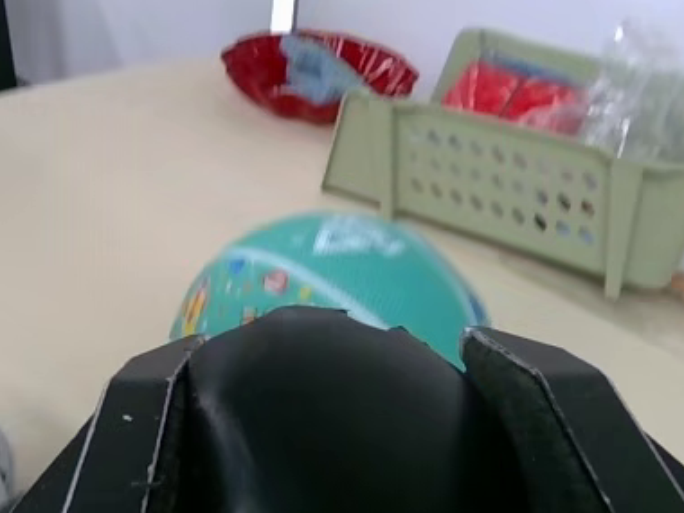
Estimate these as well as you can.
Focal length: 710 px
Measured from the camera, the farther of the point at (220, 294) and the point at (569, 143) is the point at (569, 143).
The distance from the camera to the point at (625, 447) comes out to 65mm.
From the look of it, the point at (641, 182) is 547mm from the camera.
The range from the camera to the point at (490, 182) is 607mm.
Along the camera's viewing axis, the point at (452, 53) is 817mm out.
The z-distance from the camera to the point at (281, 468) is 67mm.
